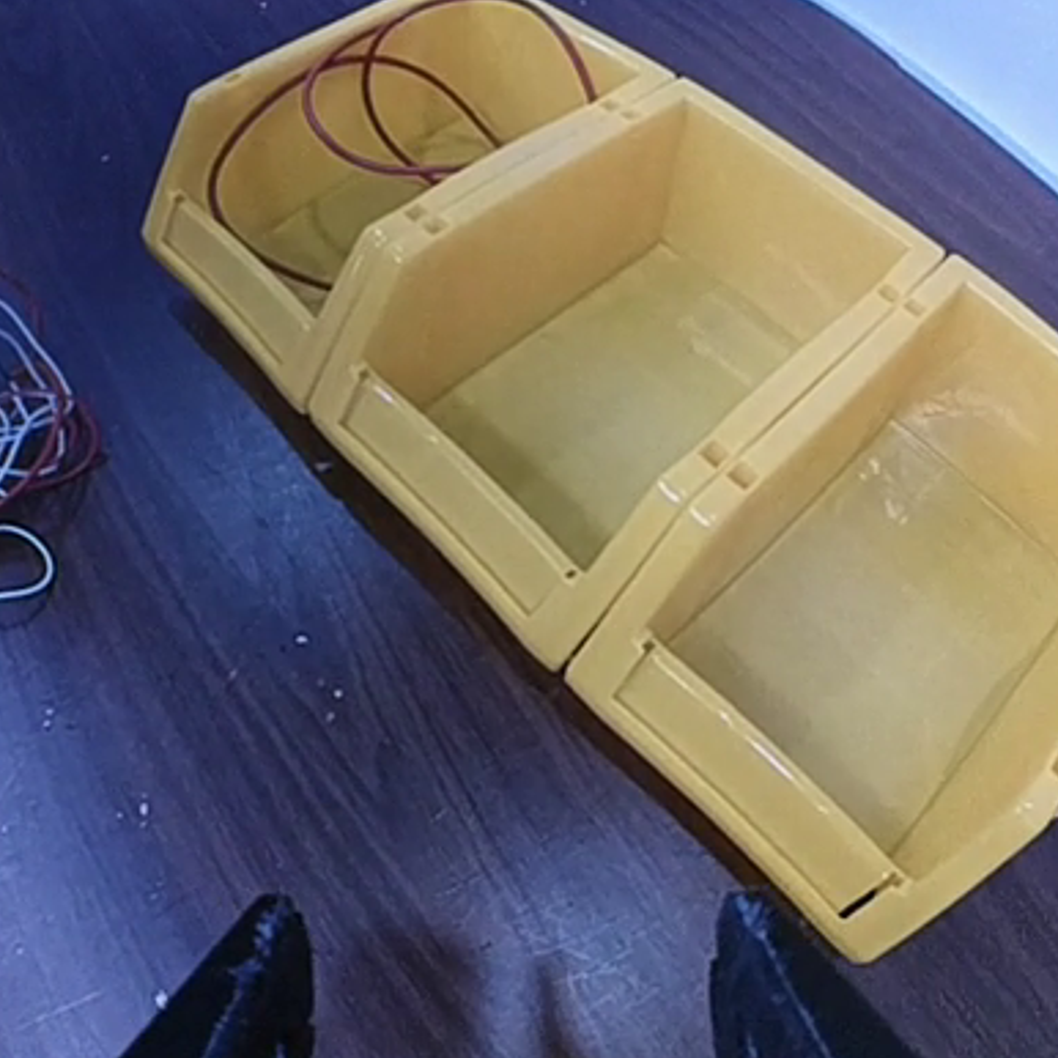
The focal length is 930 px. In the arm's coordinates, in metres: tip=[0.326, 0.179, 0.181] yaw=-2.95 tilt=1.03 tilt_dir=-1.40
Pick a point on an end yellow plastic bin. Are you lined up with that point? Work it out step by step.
End yellow plastic bin: pixel (872, 650)
Spot straight below the gripper: (502, 989)
Gap right in the image: about 0.123 m
Gap up in the image: about 0.099 m
Image right, in the arm's axes = (cos(yaw), sin(yaw)) = (cos(-2.95), sin(-2.95)) = (-0.982, -0.190)
Image up, in the arm's axes = (-sin(yaw), cos(yaw)) = (0.190, -0.982)
Move = gap right * image right + gap up * image up = 0.123 * (-0.982, -0.190) + 0.099 * (0.190, -0.982) = (-0.102, -0.121) m
Target = tip + move = (0.326, 0.179) + (-0.102, -0.121) = (0.224, 0.058) m
Length of the move = sqrt((-0.102)^2 + (-0.121)^2) = 0.158 m
Lined up (within 0.02 m)? 0.158 >= 0.02, so no
